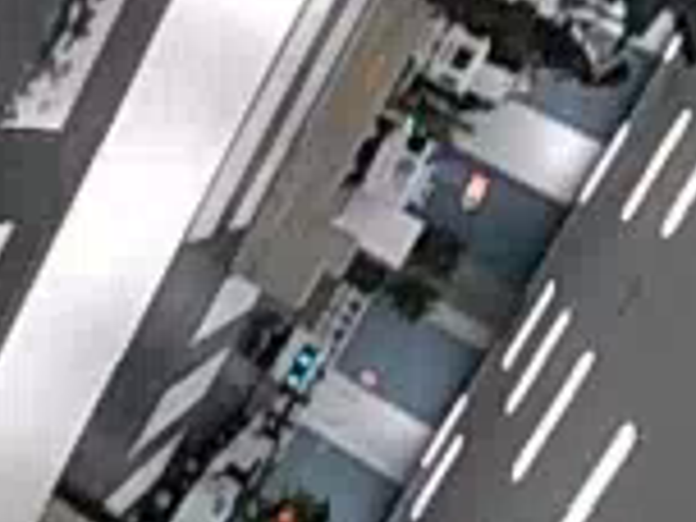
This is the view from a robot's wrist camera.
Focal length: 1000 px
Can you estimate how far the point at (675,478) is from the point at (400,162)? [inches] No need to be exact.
~183 inches
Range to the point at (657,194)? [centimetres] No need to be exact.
It's 1012 centimetres away.
